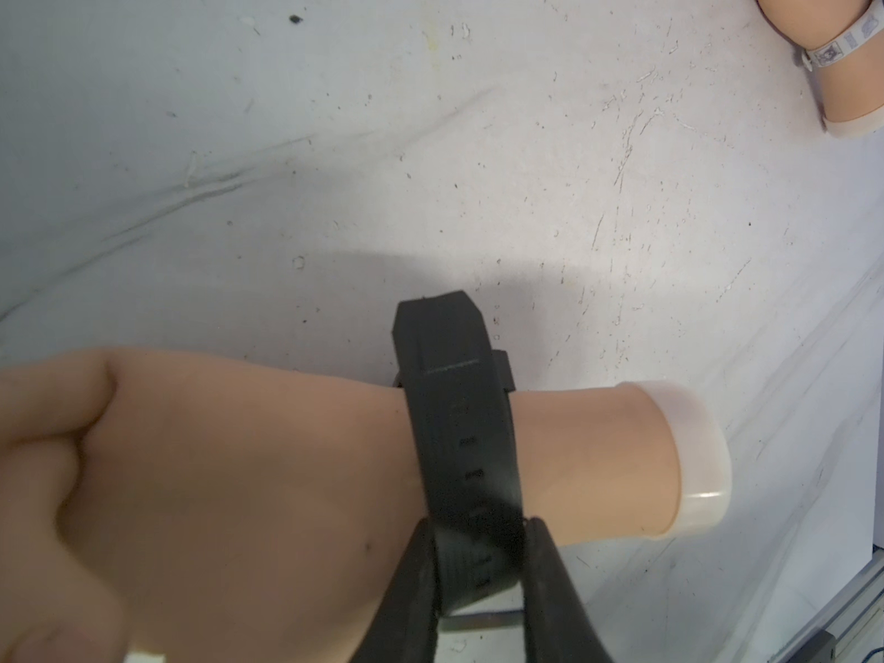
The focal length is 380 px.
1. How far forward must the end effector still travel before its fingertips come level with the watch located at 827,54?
0.273 meters from the fingertips.
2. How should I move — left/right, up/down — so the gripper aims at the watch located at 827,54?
0.257 meters to the right and 0.133 meters up.
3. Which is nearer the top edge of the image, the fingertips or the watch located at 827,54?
The watch located at 827,54 is closer to the top edge than the fingertips.
